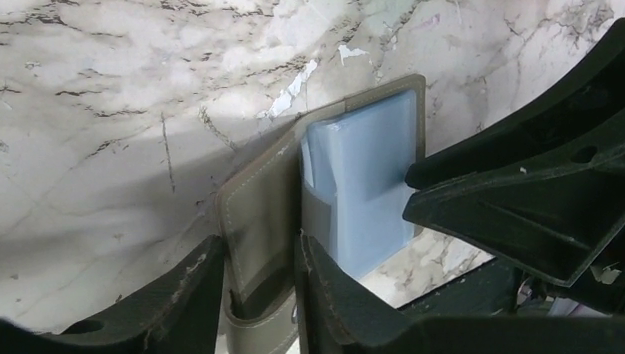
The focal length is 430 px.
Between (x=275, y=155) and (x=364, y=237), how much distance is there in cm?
7.8

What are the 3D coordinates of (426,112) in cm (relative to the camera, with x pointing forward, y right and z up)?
(26.4, 6.7, 3.8)

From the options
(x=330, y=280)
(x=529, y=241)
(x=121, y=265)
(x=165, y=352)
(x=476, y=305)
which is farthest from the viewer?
(x=476, y=305)

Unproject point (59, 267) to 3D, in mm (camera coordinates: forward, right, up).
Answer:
(149, -91, -33)

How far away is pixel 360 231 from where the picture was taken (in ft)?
0.768

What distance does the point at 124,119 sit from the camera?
0.149 m

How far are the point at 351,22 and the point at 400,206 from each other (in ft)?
0.348

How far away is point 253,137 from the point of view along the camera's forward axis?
0.188 meters

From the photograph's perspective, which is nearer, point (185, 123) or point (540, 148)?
point (185, 123)

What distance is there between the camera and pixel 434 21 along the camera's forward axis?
24.4 cm

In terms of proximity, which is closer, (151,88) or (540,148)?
(151,88)

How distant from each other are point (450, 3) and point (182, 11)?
0.160m

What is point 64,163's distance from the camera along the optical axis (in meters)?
0.140

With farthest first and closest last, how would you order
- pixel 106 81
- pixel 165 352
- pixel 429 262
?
pixel 429 262, pixel 106 81, pixel 165 352

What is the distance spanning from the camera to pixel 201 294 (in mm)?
95

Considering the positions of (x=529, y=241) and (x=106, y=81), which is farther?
(x=529, y=241)

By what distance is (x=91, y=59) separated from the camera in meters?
0.137

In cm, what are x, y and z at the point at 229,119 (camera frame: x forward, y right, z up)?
(17.8, -3.4, 2.4)

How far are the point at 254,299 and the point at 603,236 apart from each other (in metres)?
0.148

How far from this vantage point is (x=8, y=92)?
124 millimetres

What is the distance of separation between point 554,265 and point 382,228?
0.084 m

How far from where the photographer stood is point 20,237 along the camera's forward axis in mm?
138

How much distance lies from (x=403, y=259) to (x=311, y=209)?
0.126m
